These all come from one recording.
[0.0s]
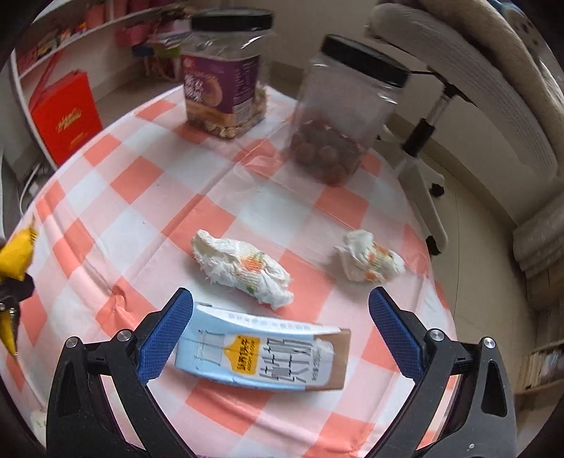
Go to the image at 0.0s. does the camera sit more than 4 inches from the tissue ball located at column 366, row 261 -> yes
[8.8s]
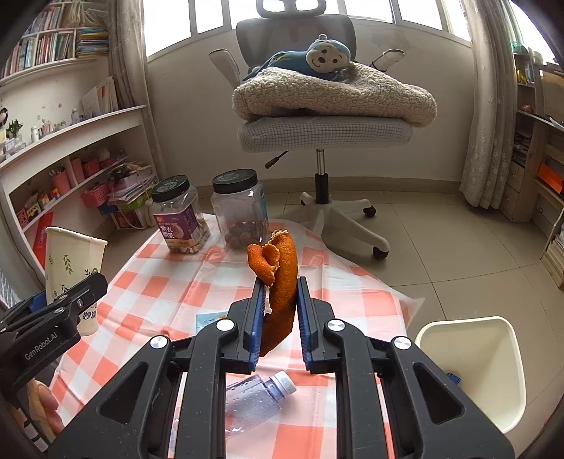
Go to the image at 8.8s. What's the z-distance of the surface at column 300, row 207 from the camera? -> around 33.9 inches
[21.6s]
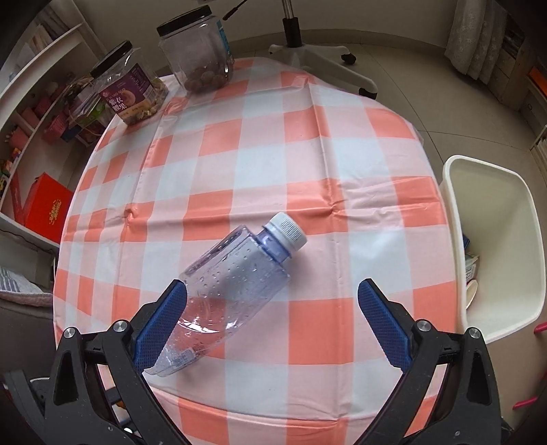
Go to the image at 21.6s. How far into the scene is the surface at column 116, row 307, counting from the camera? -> around 7.6 inches
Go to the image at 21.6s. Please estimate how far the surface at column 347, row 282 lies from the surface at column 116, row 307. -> around 10.4 inches
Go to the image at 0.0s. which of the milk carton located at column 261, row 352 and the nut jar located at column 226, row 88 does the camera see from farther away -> the nut jar
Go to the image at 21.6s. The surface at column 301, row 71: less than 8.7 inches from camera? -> no
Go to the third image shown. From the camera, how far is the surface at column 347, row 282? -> around 6.4 inches
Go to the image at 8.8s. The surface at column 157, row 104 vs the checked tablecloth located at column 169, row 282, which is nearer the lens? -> the checked tablecloth located at column 169, row 282
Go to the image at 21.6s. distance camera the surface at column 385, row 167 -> around 7.6 inches
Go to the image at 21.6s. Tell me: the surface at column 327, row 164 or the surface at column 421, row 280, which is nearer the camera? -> the surface at column 421, row 280
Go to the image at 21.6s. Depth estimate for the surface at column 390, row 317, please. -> around 2.9 inches
